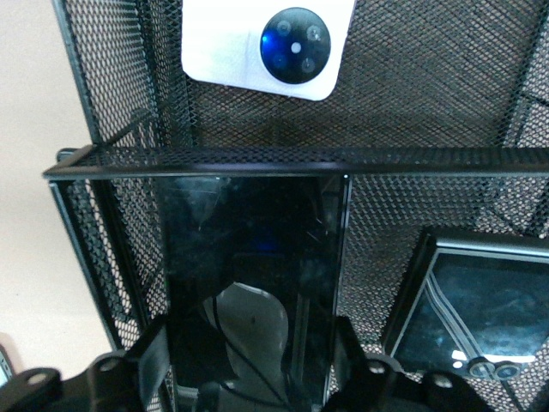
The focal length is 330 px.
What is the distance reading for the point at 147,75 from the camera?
17.6cm

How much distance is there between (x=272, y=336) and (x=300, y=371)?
23 millimetres

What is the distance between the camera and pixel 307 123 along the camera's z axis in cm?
24.7

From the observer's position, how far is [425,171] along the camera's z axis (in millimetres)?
106

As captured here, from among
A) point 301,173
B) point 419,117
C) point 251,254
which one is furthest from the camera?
point 419,117

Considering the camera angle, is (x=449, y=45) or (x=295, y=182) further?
(x=449, y=45)

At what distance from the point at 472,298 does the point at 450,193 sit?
0.479 feet

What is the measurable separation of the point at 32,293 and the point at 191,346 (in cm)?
27.5

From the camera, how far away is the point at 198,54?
151 mm

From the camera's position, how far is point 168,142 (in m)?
0.23

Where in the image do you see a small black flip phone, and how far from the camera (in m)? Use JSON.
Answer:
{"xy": [479, 309], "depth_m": 0.151}

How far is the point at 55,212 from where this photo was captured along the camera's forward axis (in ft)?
0.94

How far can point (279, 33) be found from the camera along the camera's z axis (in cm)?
14.6

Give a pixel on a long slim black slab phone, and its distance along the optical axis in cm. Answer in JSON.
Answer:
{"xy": [249, 241], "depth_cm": 13.6}

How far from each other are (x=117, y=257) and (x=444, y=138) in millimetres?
238

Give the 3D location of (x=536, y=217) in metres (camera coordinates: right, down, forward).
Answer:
(0.172, 0.007, 0.217)

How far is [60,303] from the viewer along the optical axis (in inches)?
13.26

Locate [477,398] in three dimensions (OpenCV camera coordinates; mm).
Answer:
(57, 55, 94)

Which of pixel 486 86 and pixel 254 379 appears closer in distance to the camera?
pixel 254 379
